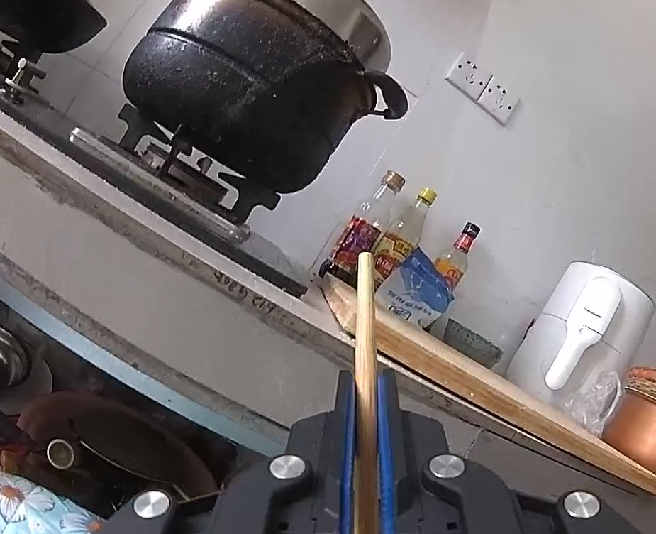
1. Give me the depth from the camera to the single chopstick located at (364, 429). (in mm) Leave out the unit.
107
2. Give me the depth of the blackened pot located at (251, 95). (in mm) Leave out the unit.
368
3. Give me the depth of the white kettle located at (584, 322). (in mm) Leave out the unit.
663
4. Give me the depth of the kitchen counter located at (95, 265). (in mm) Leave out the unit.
229
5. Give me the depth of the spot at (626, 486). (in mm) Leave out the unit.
335
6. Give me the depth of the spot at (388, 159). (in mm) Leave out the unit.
833
